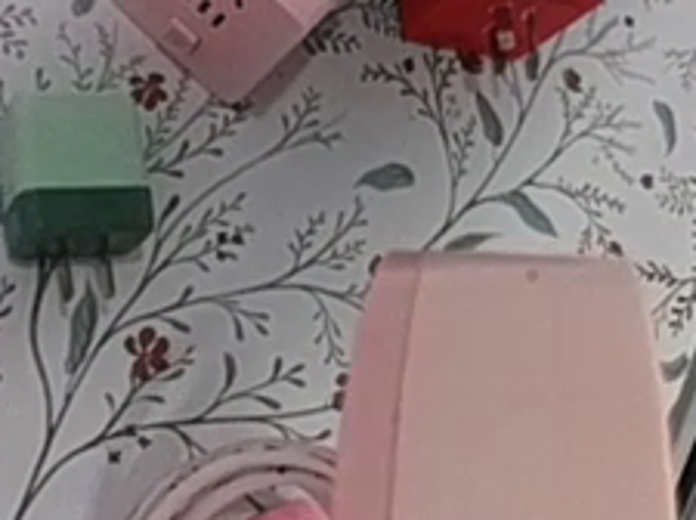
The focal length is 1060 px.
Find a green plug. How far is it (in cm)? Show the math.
Position in the image: (72, 150)
Edge pixels: (71, 95), (78, 256)
Apparent size = sqrt((78 - 71)^2 + (256 - 95)^2) = 161 px
Actual size ≈ 4.7 cm
Distance from the camera = focal length * actual size / apparent size = 1060 * 4.7 / 161 = 30.9 cm
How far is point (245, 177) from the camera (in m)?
0.35
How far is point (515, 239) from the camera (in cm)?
41.3
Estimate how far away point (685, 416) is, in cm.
44.4
